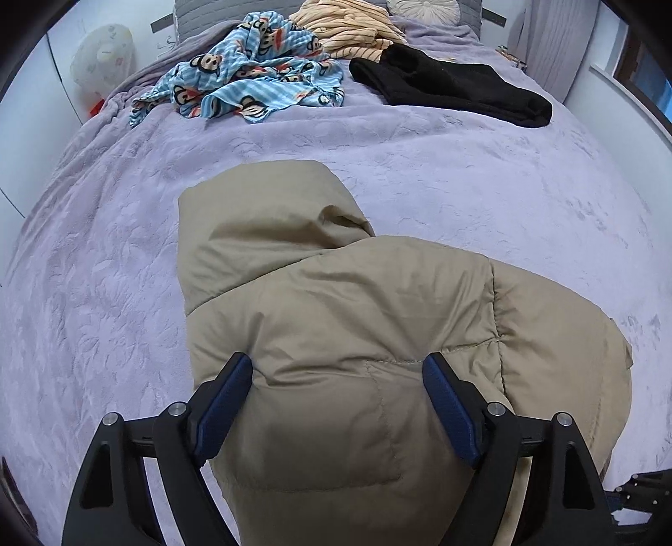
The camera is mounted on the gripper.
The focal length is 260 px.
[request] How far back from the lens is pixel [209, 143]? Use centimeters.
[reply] Approximately 28.1 cm.
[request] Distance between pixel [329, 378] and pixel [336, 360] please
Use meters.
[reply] Approximately 0.008 m.
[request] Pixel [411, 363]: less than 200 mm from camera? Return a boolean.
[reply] True
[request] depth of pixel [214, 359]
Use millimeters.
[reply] Approximately 110 mm.
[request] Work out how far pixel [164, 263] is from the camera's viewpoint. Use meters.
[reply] Approximately 0.217 m.
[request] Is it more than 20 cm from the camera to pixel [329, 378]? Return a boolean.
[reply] False
